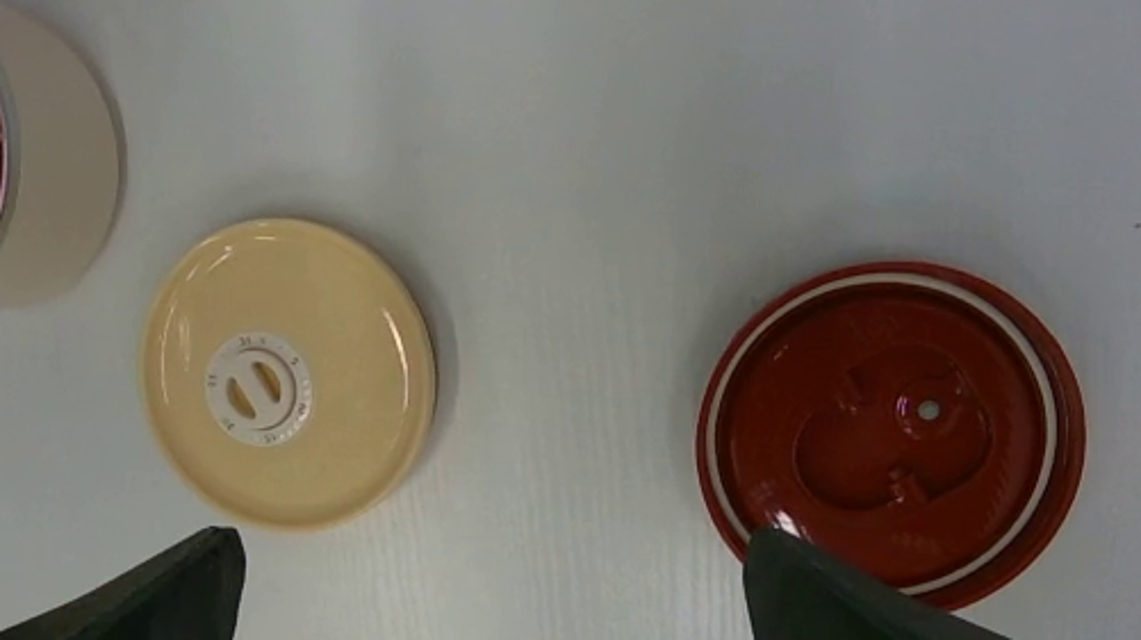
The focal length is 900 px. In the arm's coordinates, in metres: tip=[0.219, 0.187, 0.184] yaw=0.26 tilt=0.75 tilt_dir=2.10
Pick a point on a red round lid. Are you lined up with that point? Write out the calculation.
Red round lid: pixel (893, 413)
Going straight down, the gripper lands at: (612, 419)
Error right in the image ≈ 0.092 m
Error up in the image ≈ 0.004 m
Image right, in the arm's axes = (cos(yaw), sin(yaw)) = (cos(0.26), sin(0.26)) = (0.966, 0.257)
Image up, in the arm's axes = (-sin(yaw), cos(yaw)) = (-0.257, 0.966)
Move = error right · image right + error up · image up = 0.092 · (0.966, 0.257) + 0.004 · (-0.257, 0.966) = (0.088, 0.028) m
Target = tip + move = (0.219, 0.187) + (0.088, 0.028) = (0.307, 0.215) m
Distance to move = √(0.088² + 0.028²) = 0.092 m
Lined up (within 0.02 m)? 0.092 ≥ 0.02, so no
